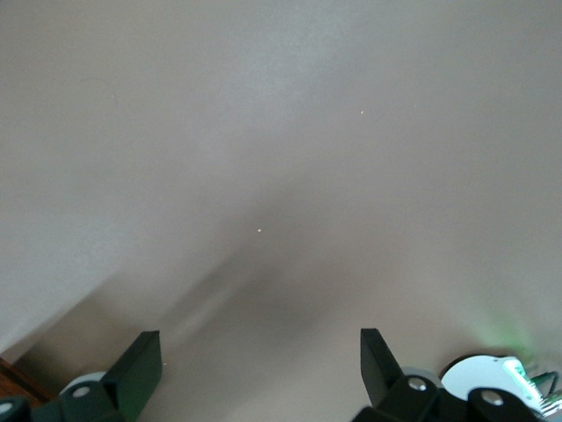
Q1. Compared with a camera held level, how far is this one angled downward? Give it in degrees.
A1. ~74°.

